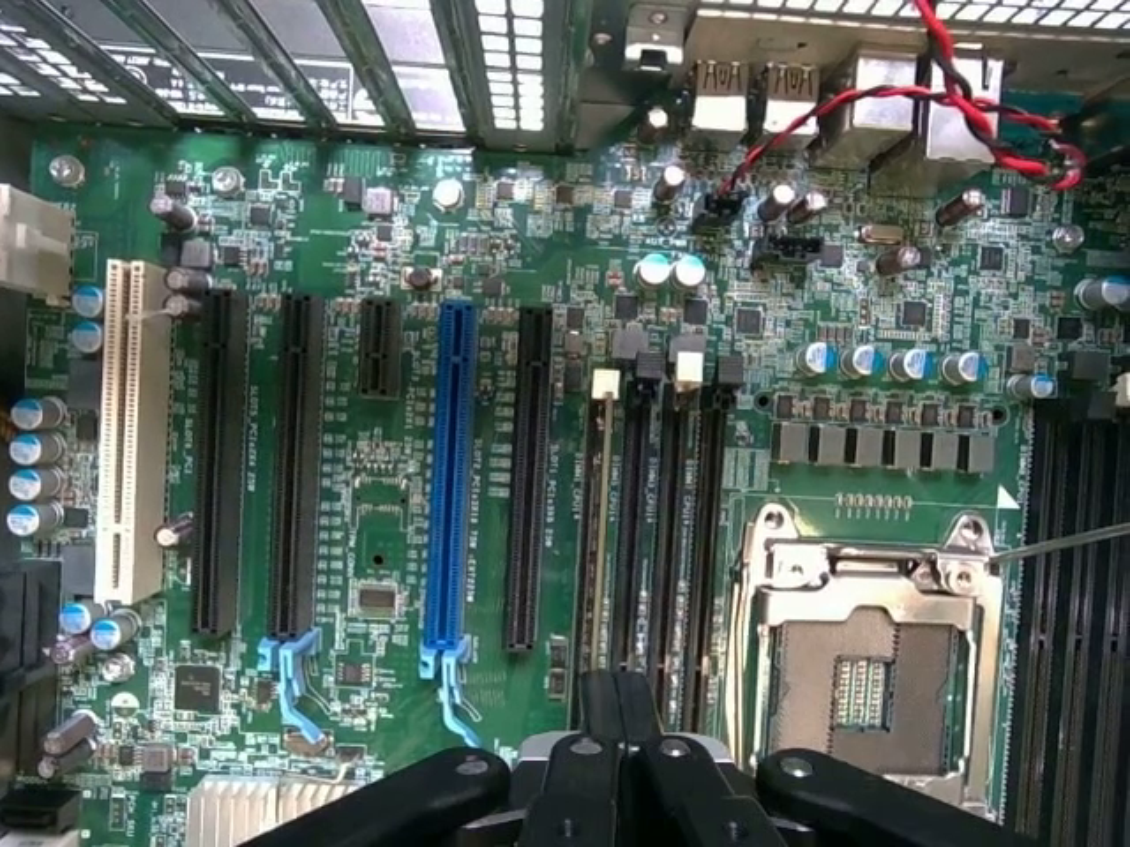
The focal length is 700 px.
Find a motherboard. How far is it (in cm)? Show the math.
Location: (421, 436)
Edge pixels: (33, 486), (1025, 503)
Apparent size = √((1025 - 33)² + (503 - 486)²) = 992 px
Actual size ≈ 26.9 cm
Distance from the camera = focal length · actual size / apparent size = 700 · 26.9 / 992 = 19.0 cm
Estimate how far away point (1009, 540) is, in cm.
19.5
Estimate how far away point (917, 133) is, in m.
0.164
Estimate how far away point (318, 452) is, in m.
0.189
